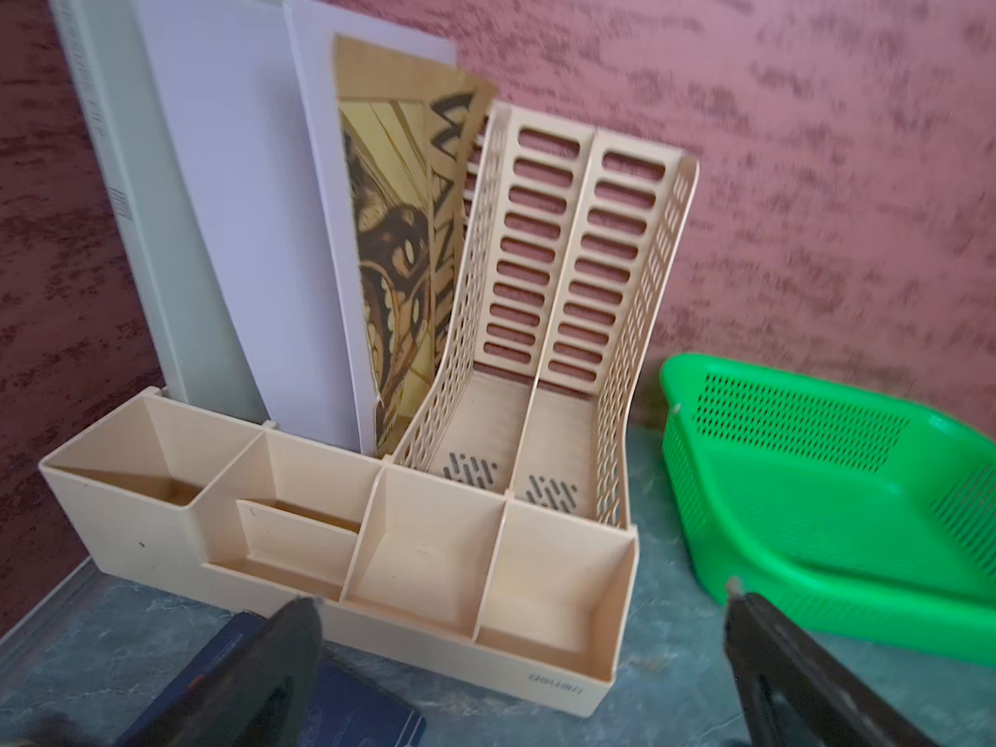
**Question:** find the forward offset of the peach file rack @ [471, 577] from the fingertips along the approach axis
Measure in millimeters. Roughly is fine.
**Answer:** About 136 mm.

**Question:** Along the hand's up/down axis, how far is the dark blue notebook from the gripper's pointing line, in millimeters? Roughly is fine.
**Answer:** Down: 173 mm.

**Question:** Sideways distance, fingertips to the dark blue notebook, in millimeters? Roughly is fine.
**Answer:** Left: 90 mm.

**Question:** Work out how far left or right the peach file rack @ [471, 577] is from the claw. Measure in millimeters. Roughly is fine.
**Answer:** Left: 36 mm.

